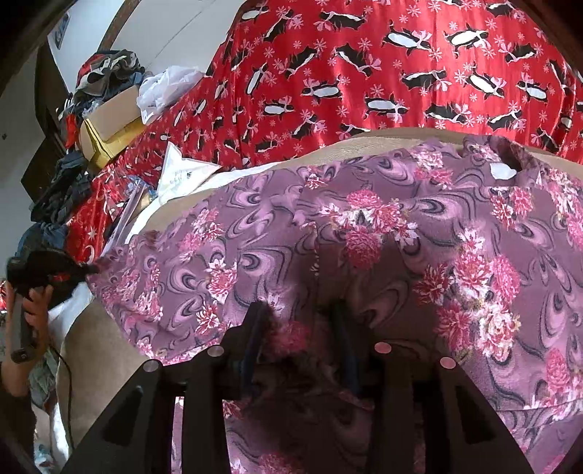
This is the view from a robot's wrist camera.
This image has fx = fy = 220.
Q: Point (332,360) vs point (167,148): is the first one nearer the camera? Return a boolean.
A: True
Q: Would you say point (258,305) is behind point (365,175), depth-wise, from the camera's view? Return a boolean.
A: False
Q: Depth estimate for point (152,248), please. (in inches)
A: 8.8
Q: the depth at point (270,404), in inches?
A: 3.3
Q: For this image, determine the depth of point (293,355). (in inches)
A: 3.9
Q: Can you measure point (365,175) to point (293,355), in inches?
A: 5.3
